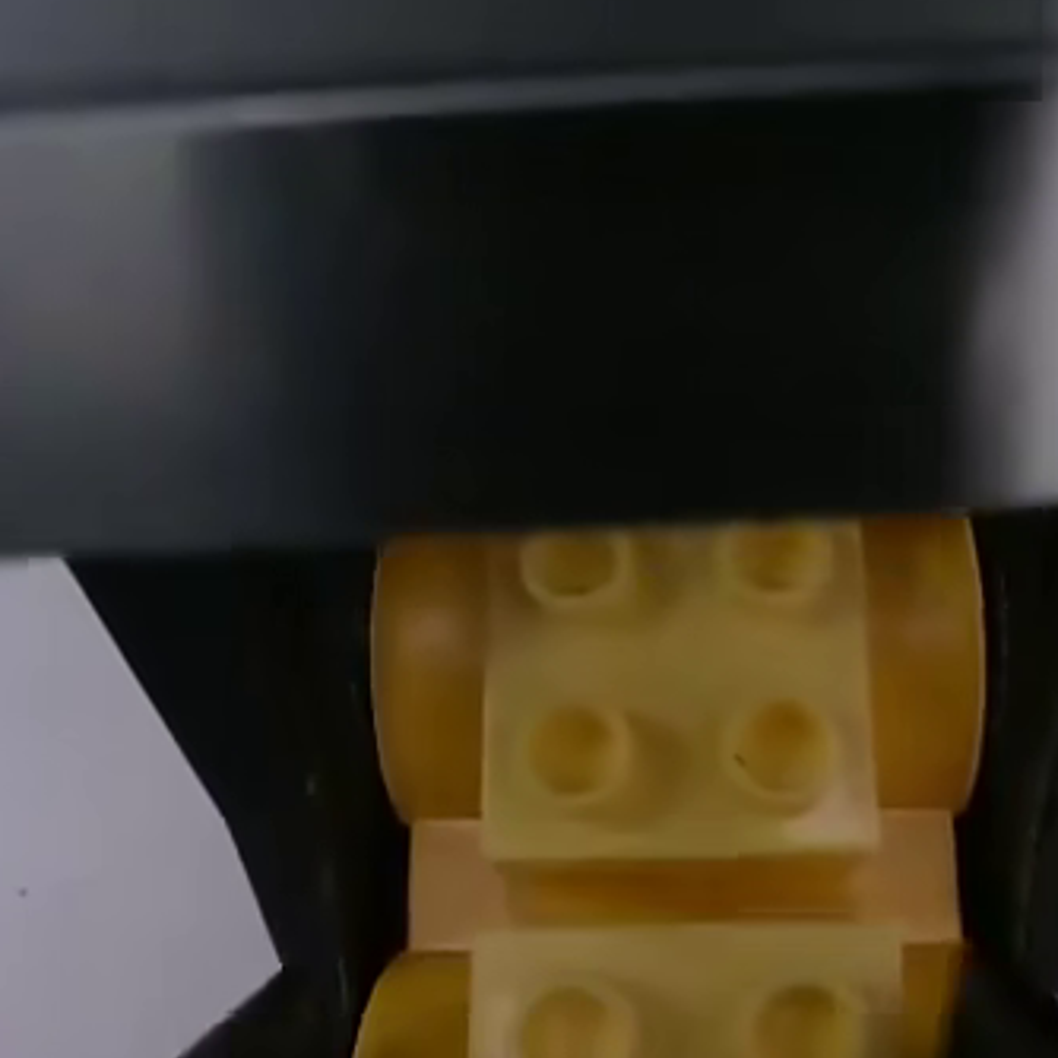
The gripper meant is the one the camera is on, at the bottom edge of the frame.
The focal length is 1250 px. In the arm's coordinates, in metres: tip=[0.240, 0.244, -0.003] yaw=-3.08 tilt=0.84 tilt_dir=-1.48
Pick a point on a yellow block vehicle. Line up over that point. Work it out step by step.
Yellow block vehicle: at (682, 888)
Where the gripper would land: (649, 1027)
Error right in the picture ≈ 0.003 m
Error up in the picture ≈ 0.010 m
Picture right, in the arm's axes = (cos(yaw), sin(yaw)) = (cos(-3.08), sin(-3.08)) = (-0.998, -0.062)
Picture up, in the arm's axes = (-sin(yaw), cos(yaw)) = (0.062, -0.998)
Move = error right × picture right + error up × picture up = 0.003 × (-0.998, -0.062) + 0.010 × (0.062, -0.998) = (-0.002, -0.010) m
Goal = tip + move = (0.240, 0.244) + (-0.002, -0.010) = (0.238, 0.234) m
Length of the move = √((-0.002)² + (-0.010)²) = 0.010 m
Lined up already (within 0.02 m)? 0.010 < 0.02, so yes
